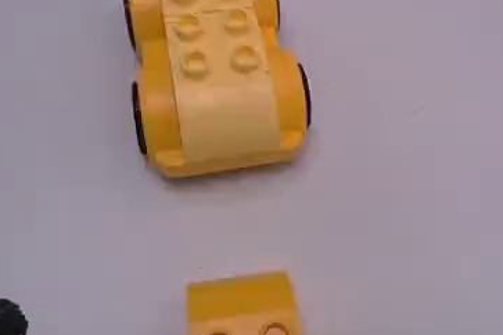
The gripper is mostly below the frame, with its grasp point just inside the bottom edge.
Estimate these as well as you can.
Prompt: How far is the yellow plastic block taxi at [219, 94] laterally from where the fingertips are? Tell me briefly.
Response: Close to 0.8 inches left.

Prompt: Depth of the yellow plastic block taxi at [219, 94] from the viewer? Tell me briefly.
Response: About 6.9 inches from the camera.

